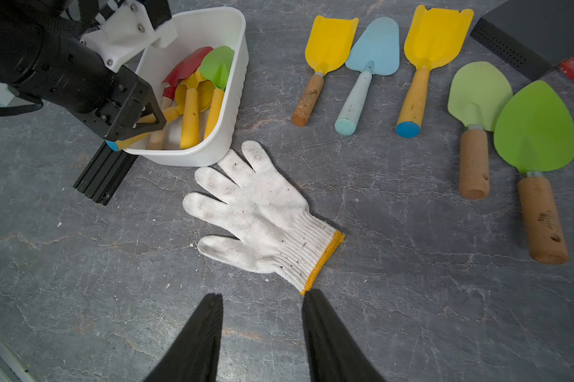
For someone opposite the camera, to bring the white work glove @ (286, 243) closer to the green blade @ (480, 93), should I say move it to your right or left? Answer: Left
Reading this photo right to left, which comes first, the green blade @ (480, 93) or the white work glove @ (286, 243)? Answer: The green blade
